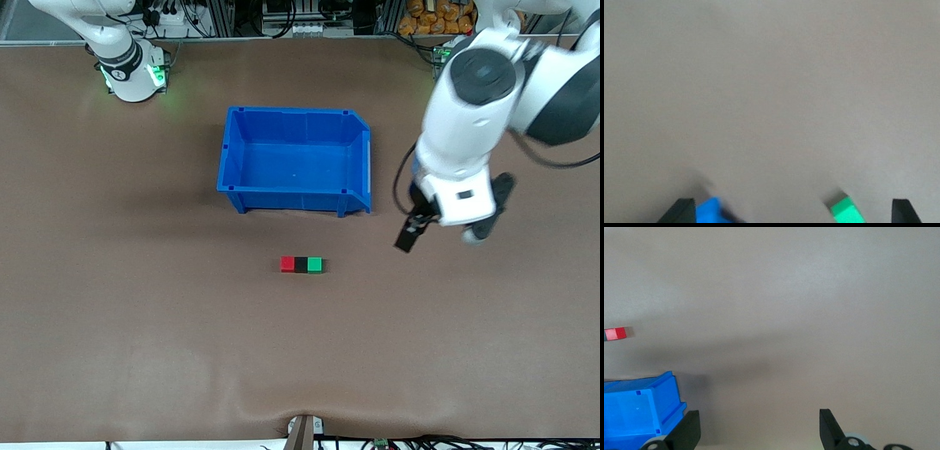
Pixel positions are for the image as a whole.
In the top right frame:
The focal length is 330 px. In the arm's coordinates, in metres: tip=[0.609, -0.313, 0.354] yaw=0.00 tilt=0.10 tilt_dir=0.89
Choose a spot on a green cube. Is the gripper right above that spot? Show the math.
Green cube: pixel (844, 215)
Going straight down, the gripper lands at: (794, 132)
Gap right in the picture ~ 0.076 m
Gap up in the picture ~ -0.135 m
Picture right, in the arm's axes = (cos(yaw), sin(yaw)) = (cos(0.00), sin(0.00)) = (1.000, 0.000)
Picture up, in the arm's axes = (-sin(yaw), cos(yaw)) = (0.000, 1.000)
Move = gap right * picture right + gap up * picture up = 0.076 * (1.000, 0.000) + (-0.135) * (0.000, 1.000) = (0.076, -0.135) m
Goal = tip + move = (0.609, -0.313) + (0.076, -0.135) = (0.685, -0.448) m
Distance to move = sqrt(0.076**2 + (-0.135)**2) = 0.155 m
Lined up (within 0.02 m)? 0.155 >= 0.02, so no
